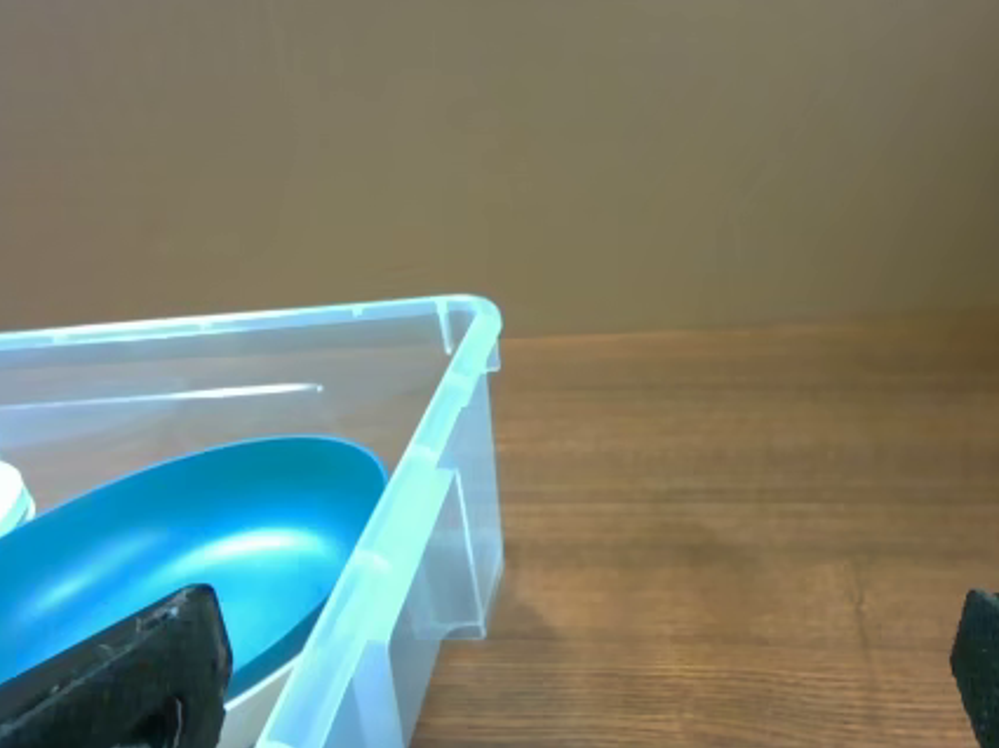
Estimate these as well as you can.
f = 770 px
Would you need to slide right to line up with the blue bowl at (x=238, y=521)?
No.
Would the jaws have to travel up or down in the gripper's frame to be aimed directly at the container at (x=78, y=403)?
For pointing at the container at (x=78, y=403), the required vertical shift in gripper coordinates is down.
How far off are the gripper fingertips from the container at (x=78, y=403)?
Measured from the fingertips, the container at (x=78, y=403) is 16.2 inches away.
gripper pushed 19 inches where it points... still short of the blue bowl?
No.
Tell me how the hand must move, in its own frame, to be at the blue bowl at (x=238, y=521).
In the end effector's own frame, reaching the blue bowl at (x=238, y=521) takes a move of 7.3 inches to the left, 6.4 inches down and 9.1 inches forward.
